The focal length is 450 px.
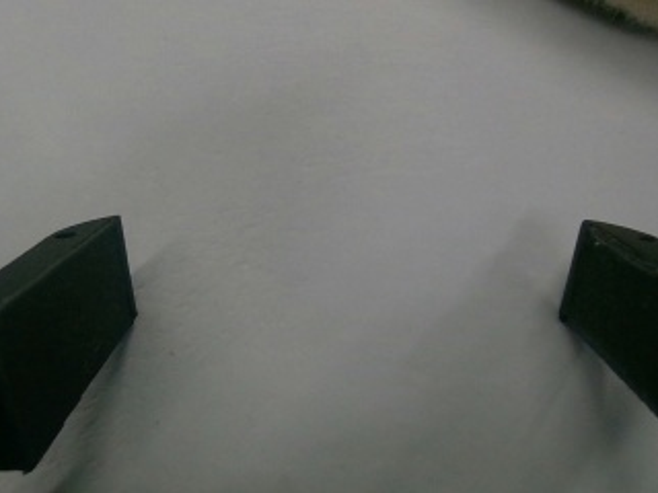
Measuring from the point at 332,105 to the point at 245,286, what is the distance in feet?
0.181

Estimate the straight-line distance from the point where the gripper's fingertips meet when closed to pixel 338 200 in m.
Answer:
0.007

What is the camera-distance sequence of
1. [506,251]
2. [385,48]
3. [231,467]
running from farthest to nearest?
[385,48] > [506,251] > [231,467]

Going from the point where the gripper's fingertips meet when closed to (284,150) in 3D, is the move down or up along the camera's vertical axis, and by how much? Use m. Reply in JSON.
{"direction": "up", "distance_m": 0.020}

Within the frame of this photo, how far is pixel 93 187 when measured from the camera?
10.7 cm

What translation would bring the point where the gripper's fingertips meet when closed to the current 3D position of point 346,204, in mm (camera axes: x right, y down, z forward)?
(2, -6, 1)

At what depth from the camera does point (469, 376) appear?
93mm

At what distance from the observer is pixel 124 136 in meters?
0.114

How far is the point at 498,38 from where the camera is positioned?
134 millimetres

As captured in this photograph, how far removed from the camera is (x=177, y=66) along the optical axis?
0.406 ft

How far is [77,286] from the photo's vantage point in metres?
0.069

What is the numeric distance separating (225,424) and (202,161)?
0.063m

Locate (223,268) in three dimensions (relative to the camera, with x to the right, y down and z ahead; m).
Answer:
(-0.024, 0.005, 0.100)

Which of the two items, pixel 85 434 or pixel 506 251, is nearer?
pixel 85 434

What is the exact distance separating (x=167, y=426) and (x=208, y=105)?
0.262 ft

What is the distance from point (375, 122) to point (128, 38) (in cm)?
7.6

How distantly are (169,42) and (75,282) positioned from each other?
87 mm

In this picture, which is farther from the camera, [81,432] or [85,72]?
[85,72]

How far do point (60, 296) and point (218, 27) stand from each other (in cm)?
9.7

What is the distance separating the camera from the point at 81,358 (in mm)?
70

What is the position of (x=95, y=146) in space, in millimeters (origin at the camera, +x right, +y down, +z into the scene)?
(-60, -25, 112)

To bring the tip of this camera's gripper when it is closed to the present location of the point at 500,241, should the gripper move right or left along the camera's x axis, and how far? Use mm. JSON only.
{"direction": "right", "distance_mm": 38}

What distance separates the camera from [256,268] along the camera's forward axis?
101mm

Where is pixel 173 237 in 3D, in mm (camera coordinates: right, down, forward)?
(-36, -2, 103)

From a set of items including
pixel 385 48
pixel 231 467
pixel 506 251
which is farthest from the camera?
pixel 385 48

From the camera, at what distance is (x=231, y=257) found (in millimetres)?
101

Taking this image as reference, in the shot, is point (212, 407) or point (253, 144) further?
point (253, 144)
